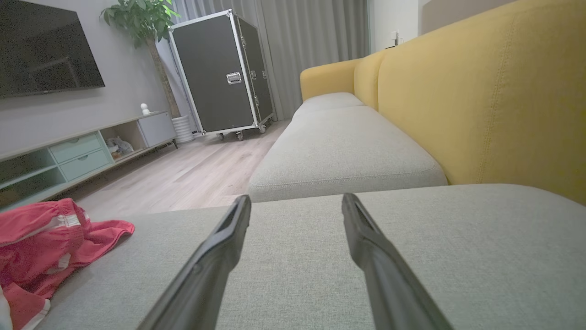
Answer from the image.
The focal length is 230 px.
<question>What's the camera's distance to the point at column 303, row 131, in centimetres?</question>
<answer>The distance from the camera to the point at column 303, row 131 is 101.0cm.</answer>
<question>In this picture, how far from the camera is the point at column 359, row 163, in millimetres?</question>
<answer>The point at column 359, row 163 sits 619mm from the camera.</answer>
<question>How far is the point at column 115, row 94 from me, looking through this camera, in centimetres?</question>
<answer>From where the picture was taken, the point at column 115, row 94 is about 247.2cm away.</answer>
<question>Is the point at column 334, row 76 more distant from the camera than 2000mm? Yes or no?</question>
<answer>Yes</answer>
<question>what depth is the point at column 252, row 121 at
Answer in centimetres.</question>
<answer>The point at column 252, row 121 sits 258.5cm from the camera.</answer>
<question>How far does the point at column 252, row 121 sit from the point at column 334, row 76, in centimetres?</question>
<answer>The actual distance between the point at column 334, row 76 and the point at column 252, row 121 is close to 104.4cm.</answer>
